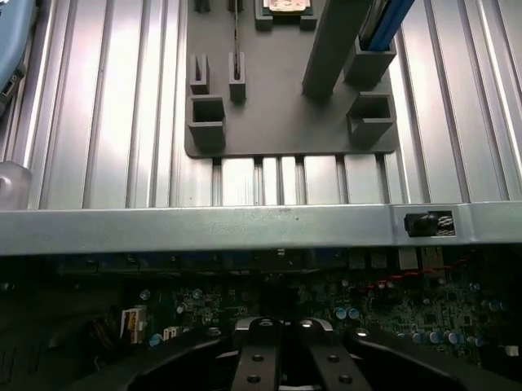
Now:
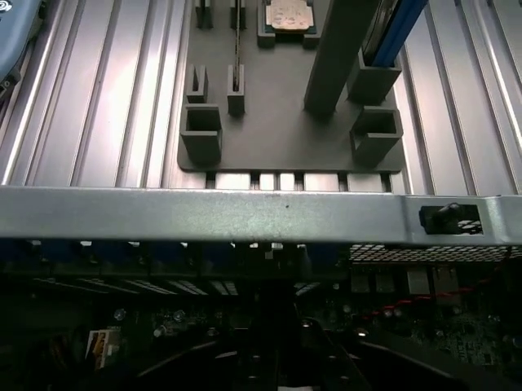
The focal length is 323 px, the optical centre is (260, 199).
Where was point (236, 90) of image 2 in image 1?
[237, 77]
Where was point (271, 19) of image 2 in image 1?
[268, 2]
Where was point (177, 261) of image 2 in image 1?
[203, 258]
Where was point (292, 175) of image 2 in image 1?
[293, 158]
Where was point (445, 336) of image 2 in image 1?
[431, 303]
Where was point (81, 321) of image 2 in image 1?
[113, 301]
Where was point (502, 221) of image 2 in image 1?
[471, 224]
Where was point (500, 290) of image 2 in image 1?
[481, 261]
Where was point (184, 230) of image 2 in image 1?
[211, 242]
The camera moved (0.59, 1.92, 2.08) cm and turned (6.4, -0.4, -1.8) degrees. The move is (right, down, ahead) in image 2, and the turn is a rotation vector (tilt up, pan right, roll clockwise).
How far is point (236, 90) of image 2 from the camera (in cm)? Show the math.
Match in image 1: (237, 77)
Lens distortion: small
Without the rotation = (237, 77) rotated by (-6.4, 0.4, 1.8) degrees = (243, 116)
Shift in y = 116 - 90 = 26 px
Pixels from centre = 116 - 199 = -83 px
Depth = (focal length * move down - pixels from centre * move ahead) / shift = (323 * 1.92 - (-83) * 2.08) / 26 = (620.16 - (-172.64)) / 26 = 792.8 / 26 = 30.5 cm
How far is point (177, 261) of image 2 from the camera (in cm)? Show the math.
Match in image 1: (203, 258)
Lens distortion: small
Without the rotation = (203, 258) rotated by (-6.4, 0.4, 1.8) degrees = (201, 294)
Shift in y = 294 - 261 = 33 px
Pixels from centre = 294 - 199 = 95 px
Depth = (focal length * move down - pixels from centre * move ahead) / shift = (323 * 1.92 - 95 * 2.08) / 33 = (620.16 - 197.6) / 33 = 422.56 / 33 = 12.8 cm
